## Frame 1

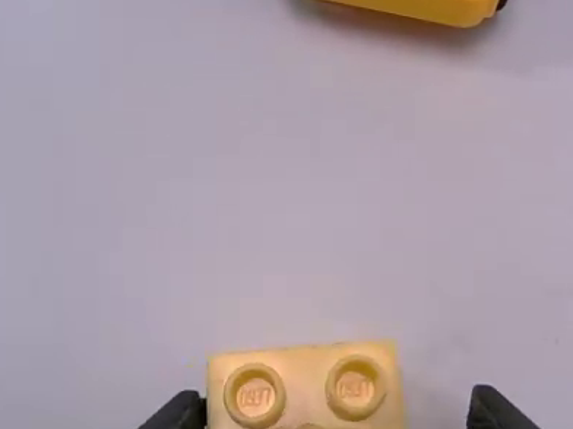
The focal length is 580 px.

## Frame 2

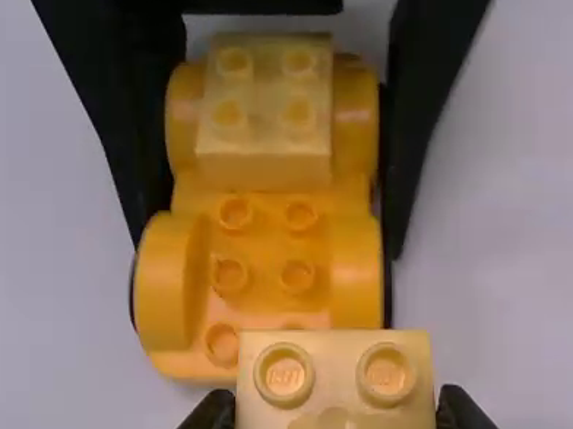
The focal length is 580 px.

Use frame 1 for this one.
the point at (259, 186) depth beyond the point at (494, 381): 2.1 centimeters
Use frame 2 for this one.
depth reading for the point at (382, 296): 13.0 centimeters
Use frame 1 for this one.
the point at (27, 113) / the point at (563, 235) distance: 12.9 centimeters
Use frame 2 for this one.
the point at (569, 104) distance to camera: 17.8 centimeters
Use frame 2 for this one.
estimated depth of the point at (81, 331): 15.9 centimeters
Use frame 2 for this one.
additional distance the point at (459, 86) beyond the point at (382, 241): 3.7 centimeters
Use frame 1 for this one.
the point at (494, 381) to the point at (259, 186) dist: 6.5 centimeters
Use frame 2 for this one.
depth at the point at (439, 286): 15.5 centimeters
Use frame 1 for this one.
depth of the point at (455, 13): 13.6 centimeters
